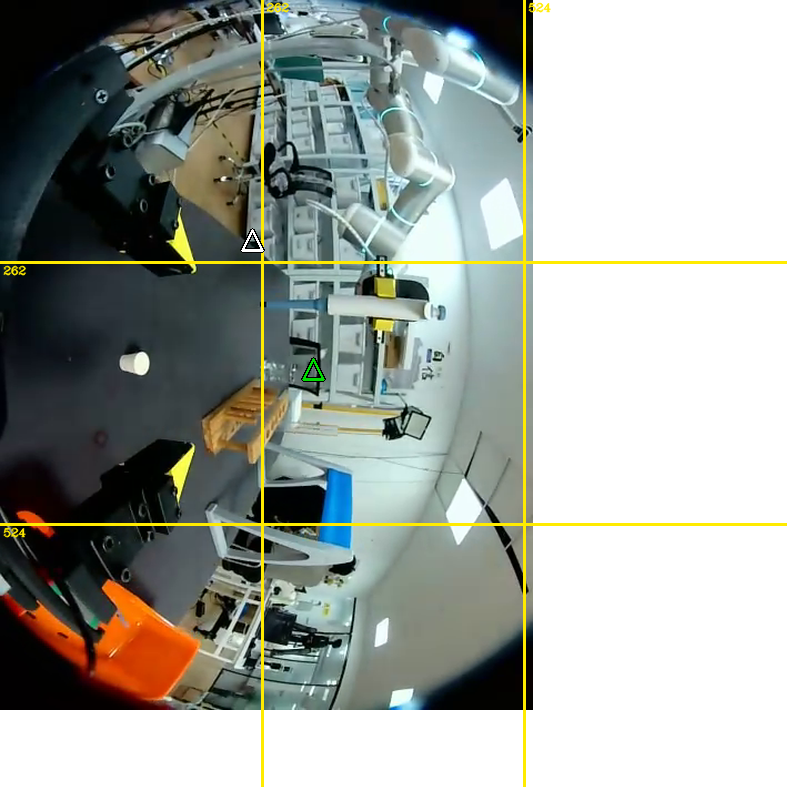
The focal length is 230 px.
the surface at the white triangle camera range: 2.07 metres
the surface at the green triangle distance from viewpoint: 2.04 metres
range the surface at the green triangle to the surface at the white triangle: 1.37 metres
